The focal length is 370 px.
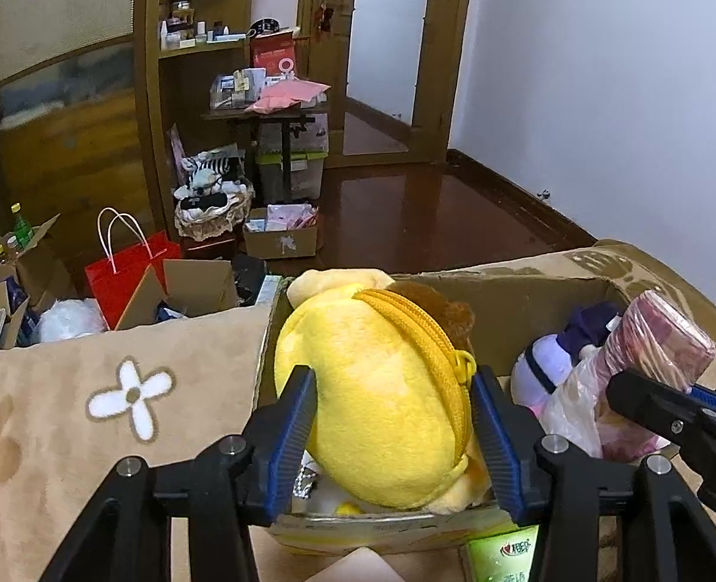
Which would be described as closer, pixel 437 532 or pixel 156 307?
pixel 437 532

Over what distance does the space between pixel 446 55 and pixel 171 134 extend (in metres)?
1.475

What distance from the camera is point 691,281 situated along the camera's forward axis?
2.859 ft

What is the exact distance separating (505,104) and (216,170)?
1408 millimetres

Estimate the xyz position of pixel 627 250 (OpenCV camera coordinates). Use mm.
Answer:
(468, -68, 508)

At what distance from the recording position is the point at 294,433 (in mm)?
88

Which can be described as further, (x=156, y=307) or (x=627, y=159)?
(x=627, y=159)

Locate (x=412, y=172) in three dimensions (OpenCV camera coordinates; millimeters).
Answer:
(300, -674, 1982)

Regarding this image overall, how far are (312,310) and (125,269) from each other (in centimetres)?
70.9

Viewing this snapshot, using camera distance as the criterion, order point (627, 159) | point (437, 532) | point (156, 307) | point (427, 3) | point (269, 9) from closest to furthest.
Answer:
point (437, 532) → point (156, 307) → point (627, 159) → point (269, 9) → point (427, 3)

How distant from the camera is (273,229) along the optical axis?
1.123 meters

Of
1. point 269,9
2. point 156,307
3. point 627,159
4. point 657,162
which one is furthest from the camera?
point 269,9

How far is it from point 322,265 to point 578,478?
46.28 inches

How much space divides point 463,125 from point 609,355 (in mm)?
2121

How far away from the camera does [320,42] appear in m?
1.424

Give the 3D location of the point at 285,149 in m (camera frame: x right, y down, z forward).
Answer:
(-0.247, -0.462, 1.129)

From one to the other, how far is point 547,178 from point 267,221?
123.3 centimetres

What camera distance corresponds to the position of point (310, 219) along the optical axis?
1.155 m

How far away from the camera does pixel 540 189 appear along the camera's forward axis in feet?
4.969

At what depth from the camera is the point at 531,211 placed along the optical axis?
158.4cm

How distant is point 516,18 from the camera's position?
1287 millimetres

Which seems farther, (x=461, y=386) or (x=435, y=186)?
(x=435, y=186)

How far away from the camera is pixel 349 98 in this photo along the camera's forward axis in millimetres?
1720
